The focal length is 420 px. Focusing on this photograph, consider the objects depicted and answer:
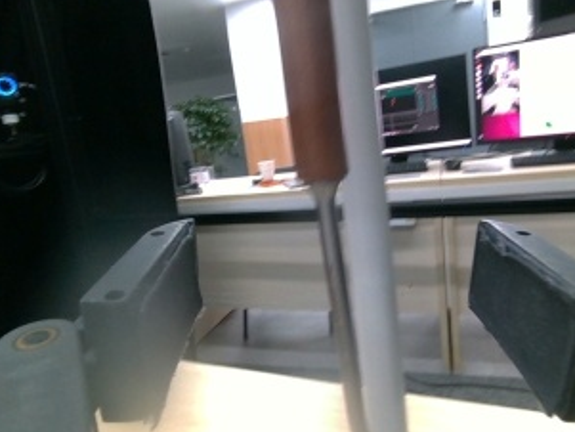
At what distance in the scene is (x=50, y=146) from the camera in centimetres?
135.9

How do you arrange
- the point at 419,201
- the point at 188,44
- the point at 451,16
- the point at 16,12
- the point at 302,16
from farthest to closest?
the point at 188,44 → the point at 451,16 → the point at 16,12 → the point at 419,201 → the point at 302,16

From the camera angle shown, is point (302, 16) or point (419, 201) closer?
point (302, 16)

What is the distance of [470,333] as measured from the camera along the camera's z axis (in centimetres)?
160.3

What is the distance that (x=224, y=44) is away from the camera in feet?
14.982

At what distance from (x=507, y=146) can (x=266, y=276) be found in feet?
3.574

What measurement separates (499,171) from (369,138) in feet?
4.395

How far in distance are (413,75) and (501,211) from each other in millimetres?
841

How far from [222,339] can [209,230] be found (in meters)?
0.639

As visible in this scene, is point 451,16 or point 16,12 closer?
point 16,12

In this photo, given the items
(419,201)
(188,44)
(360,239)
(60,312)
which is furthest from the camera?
(188,44)

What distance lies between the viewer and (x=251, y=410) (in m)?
0.486

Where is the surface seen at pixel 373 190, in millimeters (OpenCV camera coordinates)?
(35, -10, 165)

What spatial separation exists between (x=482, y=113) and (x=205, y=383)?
140.5cm

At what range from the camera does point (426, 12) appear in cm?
373.9

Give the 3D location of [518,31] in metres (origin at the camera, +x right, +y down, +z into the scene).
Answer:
(2.034, -1.621, 3.578)

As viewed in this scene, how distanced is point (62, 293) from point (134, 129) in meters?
0.643

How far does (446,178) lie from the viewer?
1330 millimetres

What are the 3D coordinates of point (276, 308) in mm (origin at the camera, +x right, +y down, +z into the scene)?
(-44, 371, 1657)

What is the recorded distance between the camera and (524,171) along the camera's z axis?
4.171ft

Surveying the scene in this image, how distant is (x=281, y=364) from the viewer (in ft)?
5.755

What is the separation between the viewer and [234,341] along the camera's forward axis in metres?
1.997

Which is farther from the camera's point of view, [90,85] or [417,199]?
[90,85]
